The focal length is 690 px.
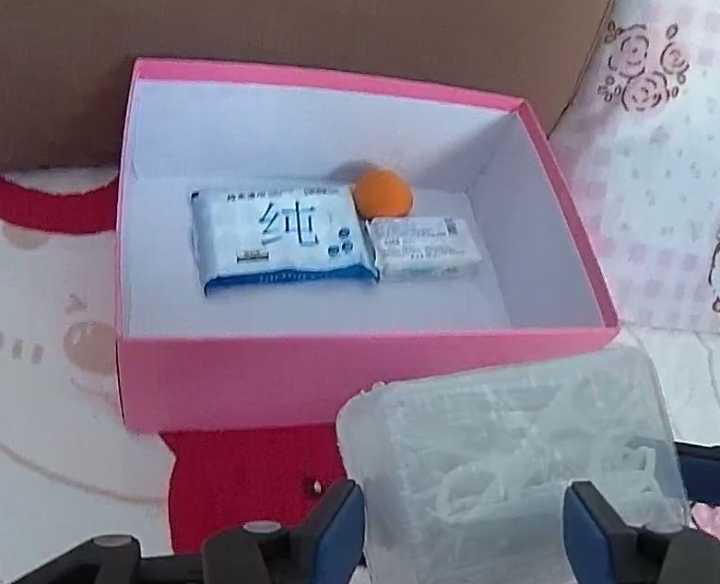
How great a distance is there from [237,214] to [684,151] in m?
0.354

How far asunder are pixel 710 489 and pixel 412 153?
39.0cm

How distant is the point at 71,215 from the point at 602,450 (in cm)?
41.2

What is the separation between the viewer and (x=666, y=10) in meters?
0.470

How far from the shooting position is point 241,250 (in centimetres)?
45.8

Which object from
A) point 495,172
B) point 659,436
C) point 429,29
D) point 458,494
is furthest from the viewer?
point 495,172

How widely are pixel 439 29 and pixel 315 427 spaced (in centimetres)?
27.8

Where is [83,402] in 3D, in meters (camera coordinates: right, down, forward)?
(-0.169, 0.064, 0.391)

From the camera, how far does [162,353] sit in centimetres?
31.5

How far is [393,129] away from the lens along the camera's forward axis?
0.501 m

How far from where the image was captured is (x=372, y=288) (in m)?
0.492

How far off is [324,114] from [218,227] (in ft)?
0.352

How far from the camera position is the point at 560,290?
0.452 m

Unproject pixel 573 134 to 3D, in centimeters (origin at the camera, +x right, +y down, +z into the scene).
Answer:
(17.0, -13.1, 53.2)

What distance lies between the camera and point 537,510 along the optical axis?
15.3 cm

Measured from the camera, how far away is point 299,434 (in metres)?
0.418

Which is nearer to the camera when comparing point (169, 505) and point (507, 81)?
point (169, 505)

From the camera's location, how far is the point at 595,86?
1.701 ft

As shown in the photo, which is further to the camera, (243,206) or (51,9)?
(243,206)

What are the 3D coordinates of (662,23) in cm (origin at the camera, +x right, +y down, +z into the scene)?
(22.9, -21.6, 47.5)

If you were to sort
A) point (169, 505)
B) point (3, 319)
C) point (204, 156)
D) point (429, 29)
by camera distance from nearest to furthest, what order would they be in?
point (169, 505)
point (3, 319)
point (429, 29)
point (204, 156)

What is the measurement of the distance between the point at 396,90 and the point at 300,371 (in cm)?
22.2

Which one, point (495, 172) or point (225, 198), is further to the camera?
point (495, 172)
